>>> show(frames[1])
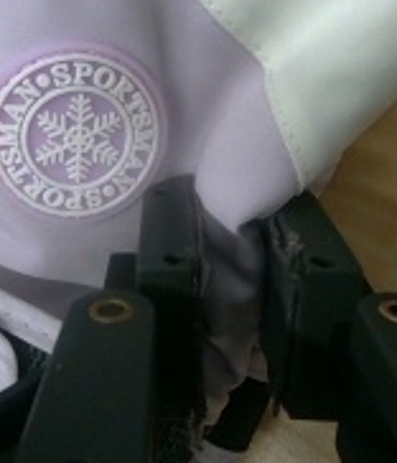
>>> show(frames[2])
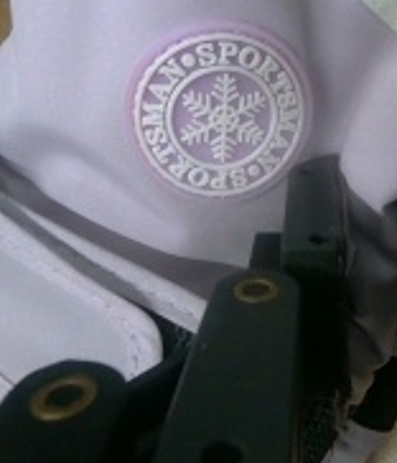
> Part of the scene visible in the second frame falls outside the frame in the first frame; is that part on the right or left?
left
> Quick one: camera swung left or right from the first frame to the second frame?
left
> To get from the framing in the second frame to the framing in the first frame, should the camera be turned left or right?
right
